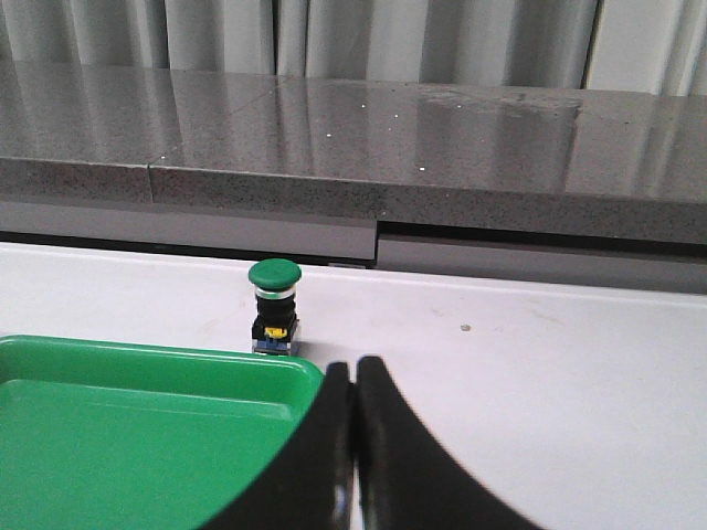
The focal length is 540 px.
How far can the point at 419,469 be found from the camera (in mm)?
73

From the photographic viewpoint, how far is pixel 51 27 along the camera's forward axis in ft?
3.459

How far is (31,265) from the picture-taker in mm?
548

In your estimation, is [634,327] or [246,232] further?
[246,232]

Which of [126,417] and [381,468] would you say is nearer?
[381,468]

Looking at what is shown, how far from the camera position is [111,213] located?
567 mm

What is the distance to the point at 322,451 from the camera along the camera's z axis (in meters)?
0.079

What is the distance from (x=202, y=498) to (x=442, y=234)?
33.2cm

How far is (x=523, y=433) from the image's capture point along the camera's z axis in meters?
0.361

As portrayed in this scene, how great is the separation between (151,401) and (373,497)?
342mm

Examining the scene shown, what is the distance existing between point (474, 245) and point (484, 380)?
170mm

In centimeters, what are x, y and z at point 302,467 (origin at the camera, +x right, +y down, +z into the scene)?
(-0.7, 2.9, 7.5)

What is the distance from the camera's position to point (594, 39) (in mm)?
1001

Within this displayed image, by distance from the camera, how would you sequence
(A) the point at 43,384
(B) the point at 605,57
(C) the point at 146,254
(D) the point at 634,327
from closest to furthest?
(A) the point at 43,384, (D) the point at 634,327, (C) the point at 146,254, (B) the point at 605,57

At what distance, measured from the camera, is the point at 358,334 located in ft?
1.501

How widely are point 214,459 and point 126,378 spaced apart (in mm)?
99

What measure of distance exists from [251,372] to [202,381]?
35 millimetres

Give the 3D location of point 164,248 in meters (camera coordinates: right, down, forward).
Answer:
(-0.199, -0.003, 0.586)

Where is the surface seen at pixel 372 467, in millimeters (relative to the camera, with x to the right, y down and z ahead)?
(3, 30, 76)

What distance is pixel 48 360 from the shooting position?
0.389 m

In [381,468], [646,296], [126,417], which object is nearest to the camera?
[381,468]

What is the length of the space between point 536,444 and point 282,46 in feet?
2.824

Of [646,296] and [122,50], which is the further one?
[122,50]
